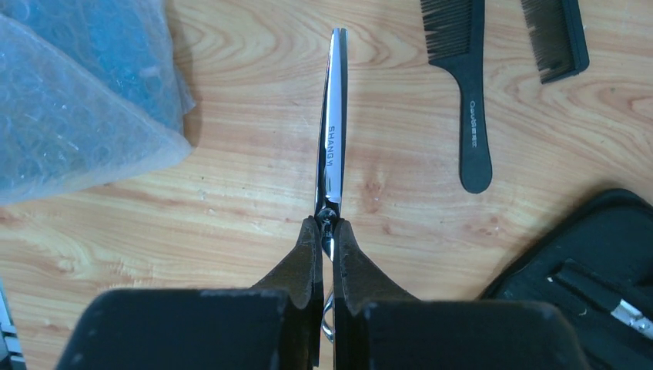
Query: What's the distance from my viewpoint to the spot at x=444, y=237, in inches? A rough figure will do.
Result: 10 in
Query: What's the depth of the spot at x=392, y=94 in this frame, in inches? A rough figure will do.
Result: 9 in
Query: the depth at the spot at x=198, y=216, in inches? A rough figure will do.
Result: 10 in
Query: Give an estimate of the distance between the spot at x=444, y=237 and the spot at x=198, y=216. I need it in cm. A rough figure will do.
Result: 19 cm
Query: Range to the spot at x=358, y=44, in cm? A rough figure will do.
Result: 21 cm
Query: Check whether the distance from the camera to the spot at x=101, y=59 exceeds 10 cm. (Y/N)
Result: Y
